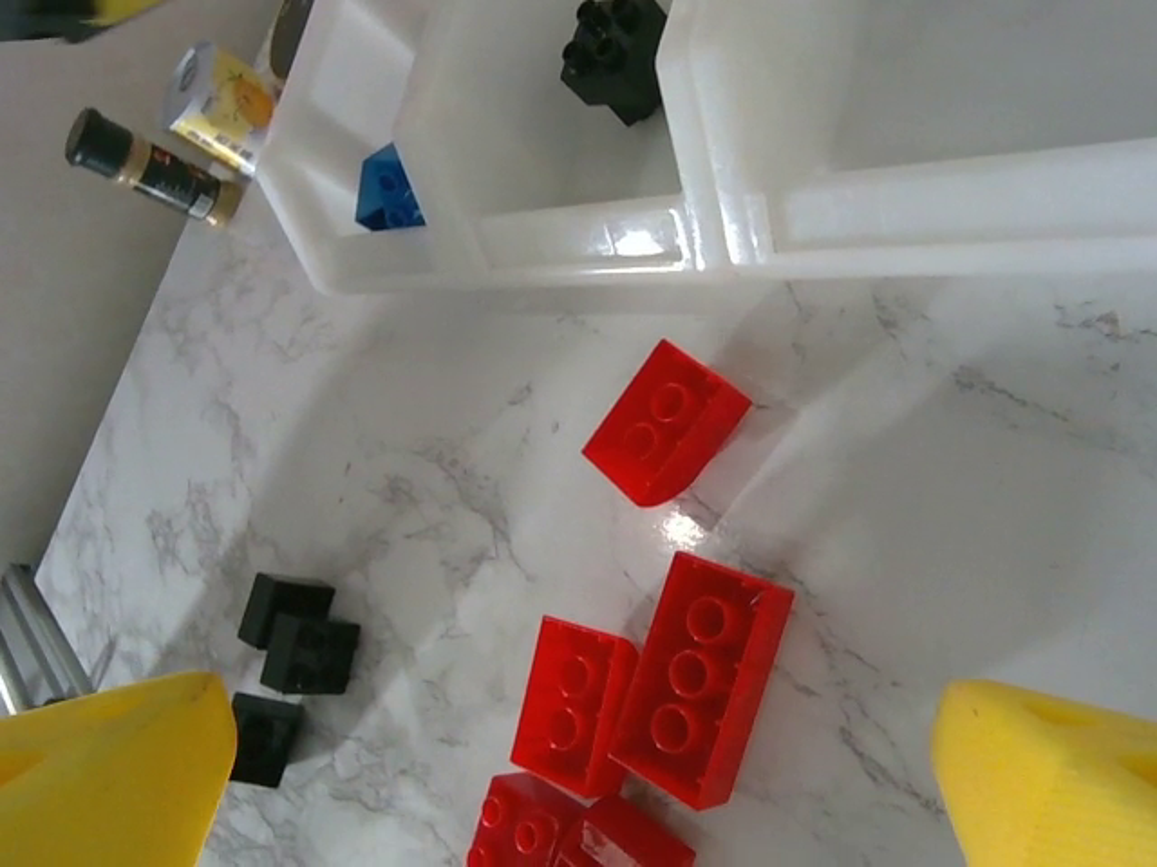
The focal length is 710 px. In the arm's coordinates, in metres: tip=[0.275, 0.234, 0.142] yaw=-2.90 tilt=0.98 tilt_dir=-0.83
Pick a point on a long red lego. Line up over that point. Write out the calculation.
Long red lego: at (584, 667)
Where the gripper would land: (867, 722)
Gap right in the image ≈ -0.077 m
Gap up in the image ≈ 0.016 m
Image right, in the arm's axes = (cos(yaw), sin(yaw)) = (cos(-2.90), sin(-2.90)) = (-0.971, -0.239)
Image up, in the arm's axes = (-sin(yaw), cos(yaw)) = (0.239, -0.971)
Move = gap right × image right + gap up × image up = -0.077 × (-0.971, -0.239) + 0.016 × (0.239, -0.971) = (0.079, 0.003) m
Target = tip + move = (0.275, 0.234) + (0.079, 0.003) = (0.354, 0.237) m
Distance to move = √(0.079² + 0.003²) = 0.079 m
Already lined up (within 0.02 m)? 0.079 ≥ 0.02, so no
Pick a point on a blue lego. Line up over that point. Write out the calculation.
Blue lego: at (387, 206)
Where the gripper would land: (867, 722)
Gap right in the image ≈ -0.178 m
Gap up in the image ≈ 0.230 m
Image right, in the arm's axes = (cos(yaw), sin(yaw)) = (cos(-2.90), sin(-2.90)) = (-0.971, -0.239)
Image up, in the arm's axes = (-sin(yaw), cos(yaw)) = (0.239, -0.971)
Move = gap right × image right + gap up × image up = -0.178 × (-0.971, -0.239) + 0.230 × (0.239, -0.971) = (0.228, -0.181) m
Target = tip + move = (0.275, 0.234) + (0.228, -0.181) = (0.503, 0.053) m
Distance to move = √(0.228² + (-0.181)²) = 0.291 m
Already lined up (within 0.02 m)? 0.291 ≥ 0.02, so no
